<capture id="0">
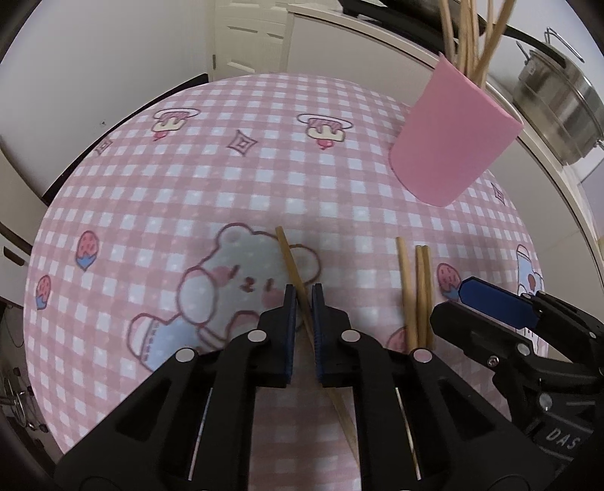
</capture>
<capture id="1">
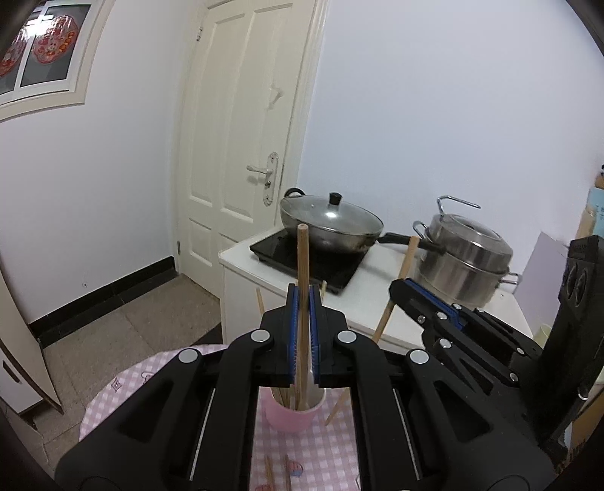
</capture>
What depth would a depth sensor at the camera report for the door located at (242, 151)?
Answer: That's 107.9cm.
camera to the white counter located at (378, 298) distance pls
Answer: The white counter located at (378, 298) sits about 56.7cm away.
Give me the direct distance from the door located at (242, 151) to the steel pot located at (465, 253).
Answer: ~102.8cm
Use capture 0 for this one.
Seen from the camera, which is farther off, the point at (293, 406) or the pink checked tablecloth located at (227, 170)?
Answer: The pink checked tablecloth located at (227, 170) is further.
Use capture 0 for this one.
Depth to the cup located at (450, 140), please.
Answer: The depth is 12.9cm.
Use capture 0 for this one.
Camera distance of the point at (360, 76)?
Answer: Its depth is about 36.3cm.
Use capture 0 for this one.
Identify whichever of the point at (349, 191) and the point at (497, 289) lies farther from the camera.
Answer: The point at (349, 191), it's more distant.
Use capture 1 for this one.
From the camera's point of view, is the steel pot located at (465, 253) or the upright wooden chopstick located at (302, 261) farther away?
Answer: The steel pot is more distant.
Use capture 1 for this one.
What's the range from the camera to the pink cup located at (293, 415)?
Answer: Looks like 23.7cm.
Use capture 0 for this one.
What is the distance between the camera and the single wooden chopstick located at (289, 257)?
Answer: 13.9cm or so.
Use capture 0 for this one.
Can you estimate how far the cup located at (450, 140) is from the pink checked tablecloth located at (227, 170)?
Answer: Best guess: 16.1cm.
